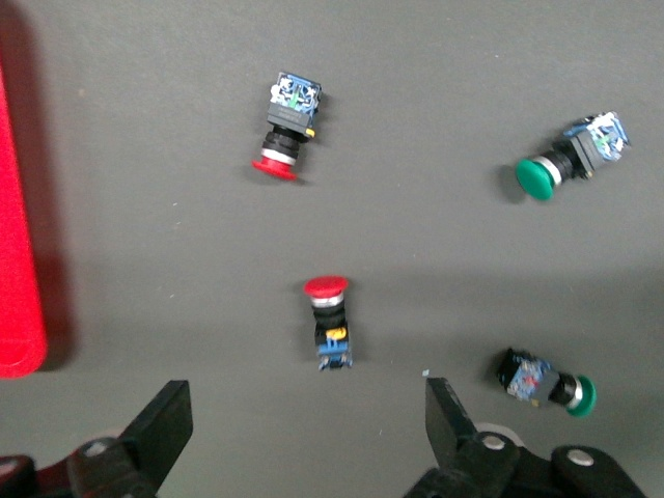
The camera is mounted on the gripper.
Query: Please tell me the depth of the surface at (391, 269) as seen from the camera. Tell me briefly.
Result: Depth: 36.8 centimeters.
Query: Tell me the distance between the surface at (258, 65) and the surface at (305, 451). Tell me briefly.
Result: ~37.2 centimeters
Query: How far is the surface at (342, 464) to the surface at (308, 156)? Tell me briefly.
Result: Around 31.5 centimeters.
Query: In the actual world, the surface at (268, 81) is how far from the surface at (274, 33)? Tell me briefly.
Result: 3.7 centimeters or so.
